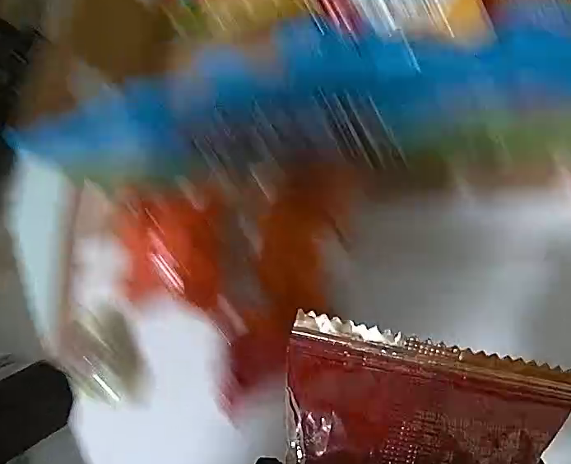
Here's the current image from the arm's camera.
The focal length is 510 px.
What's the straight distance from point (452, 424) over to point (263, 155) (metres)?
0.273 metres

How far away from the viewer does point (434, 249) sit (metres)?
0.297 metres

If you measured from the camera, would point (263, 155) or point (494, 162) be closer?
point (494, 162)

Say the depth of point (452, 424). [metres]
0.096 metres

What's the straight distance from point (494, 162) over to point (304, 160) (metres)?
0.126 metres

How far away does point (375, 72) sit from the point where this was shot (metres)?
0.237 metres

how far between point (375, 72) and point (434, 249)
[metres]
0.117 metres

